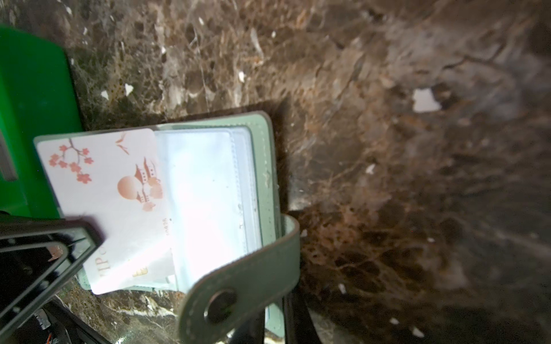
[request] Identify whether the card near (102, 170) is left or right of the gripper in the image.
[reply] Left.
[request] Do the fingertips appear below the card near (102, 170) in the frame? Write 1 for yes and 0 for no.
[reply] 1.
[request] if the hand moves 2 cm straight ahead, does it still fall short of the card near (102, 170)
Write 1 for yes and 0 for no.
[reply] 1
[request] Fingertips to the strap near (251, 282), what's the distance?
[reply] Roughly 42 mm.
